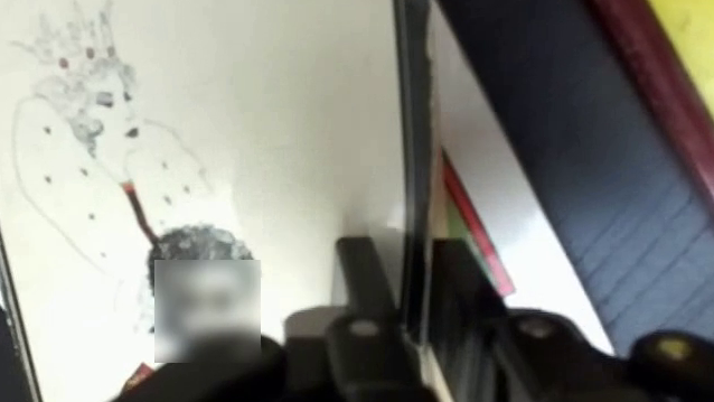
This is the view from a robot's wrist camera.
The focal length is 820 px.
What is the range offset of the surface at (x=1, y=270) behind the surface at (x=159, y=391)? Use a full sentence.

The distance from the camera to the surface at (x=1, y=270) exceeds that to the surface at (x=159, y=391) by 4 inches.

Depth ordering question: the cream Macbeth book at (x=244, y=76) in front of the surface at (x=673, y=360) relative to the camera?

Nope

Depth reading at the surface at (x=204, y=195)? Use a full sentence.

The camera is separated from the surface at (x=204, y=195) by 7 inches.

